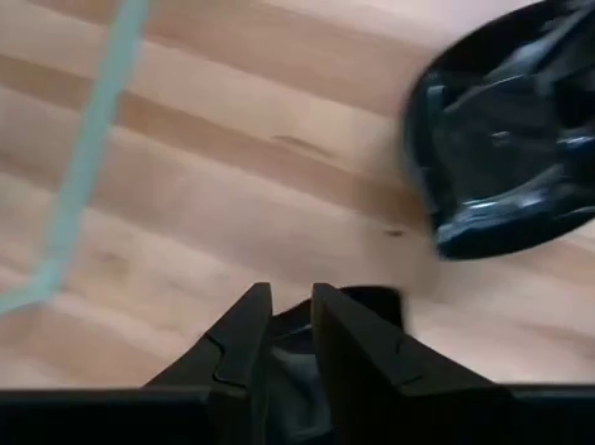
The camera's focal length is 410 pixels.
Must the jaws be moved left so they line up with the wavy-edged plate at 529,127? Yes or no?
No
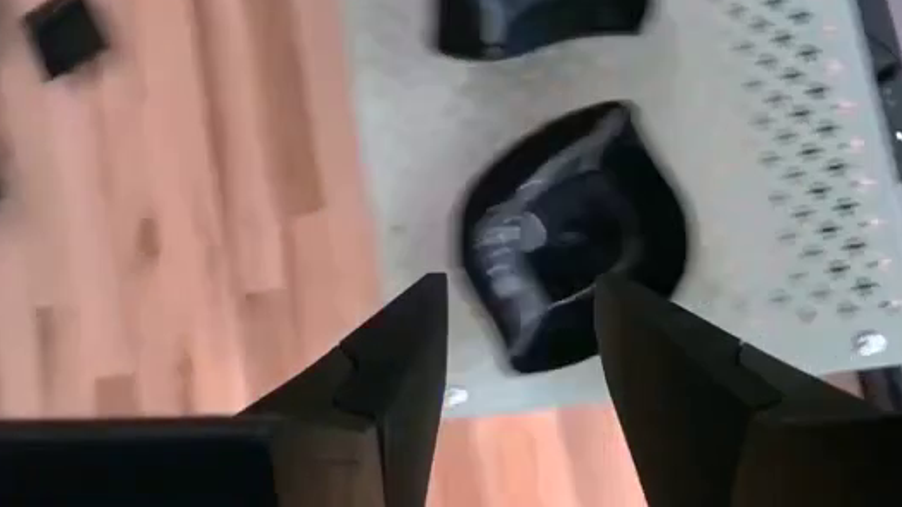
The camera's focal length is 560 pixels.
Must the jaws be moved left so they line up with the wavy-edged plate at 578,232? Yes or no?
No
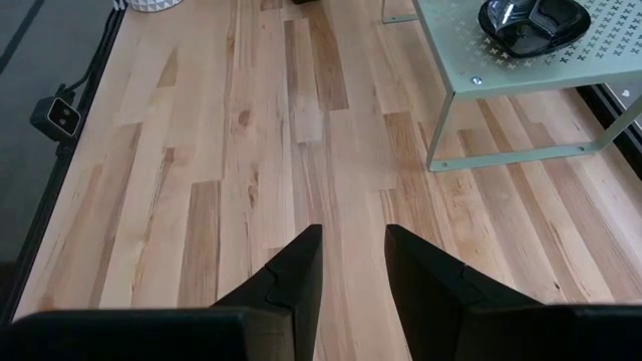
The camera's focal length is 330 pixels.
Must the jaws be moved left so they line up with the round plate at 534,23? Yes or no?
No
